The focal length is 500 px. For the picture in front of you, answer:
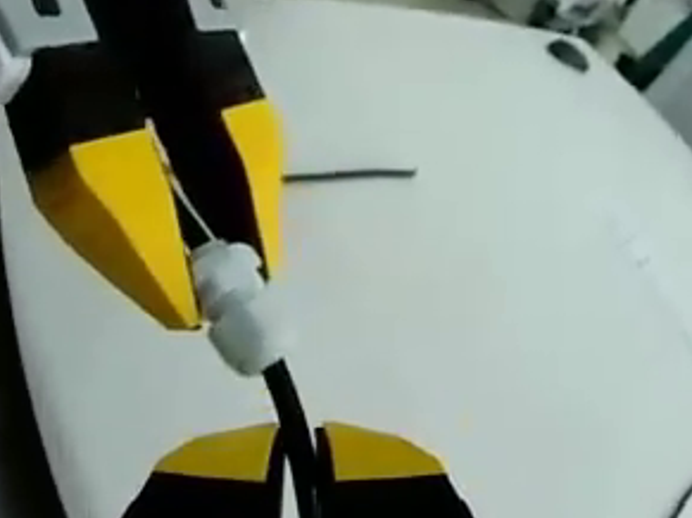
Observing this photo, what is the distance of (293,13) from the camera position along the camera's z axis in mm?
574

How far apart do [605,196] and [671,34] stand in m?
2.25

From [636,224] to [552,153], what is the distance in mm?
151

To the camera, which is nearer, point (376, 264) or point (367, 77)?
point (376, 264)

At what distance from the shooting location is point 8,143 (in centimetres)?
30.6

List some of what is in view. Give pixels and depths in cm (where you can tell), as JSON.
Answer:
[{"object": "gland", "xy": [238, 305], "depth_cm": 10.7}, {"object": "thin black cable", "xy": [298, 431]}]

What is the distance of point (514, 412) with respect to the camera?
34.3cm

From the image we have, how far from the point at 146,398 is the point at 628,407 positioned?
39.0cm

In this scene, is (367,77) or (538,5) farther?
(538,5)

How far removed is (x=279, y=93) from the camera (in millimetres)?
460

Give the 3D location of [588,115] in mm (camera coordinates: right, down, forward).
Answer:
(412, -223, 749)

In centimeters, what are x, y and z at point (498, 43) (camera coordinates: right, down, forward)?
(27.1, -35.8, 78.2)

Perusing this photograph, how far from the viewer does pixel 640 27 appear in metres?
4.36

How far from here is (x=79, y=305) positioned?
26.7 centimetres

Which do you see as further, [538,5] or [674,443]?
[538,5]

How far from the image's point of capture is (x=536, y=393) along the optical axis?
36.1cm

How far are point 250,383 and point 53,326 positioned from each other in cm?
11.9

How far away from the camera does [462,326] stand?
1.223ft
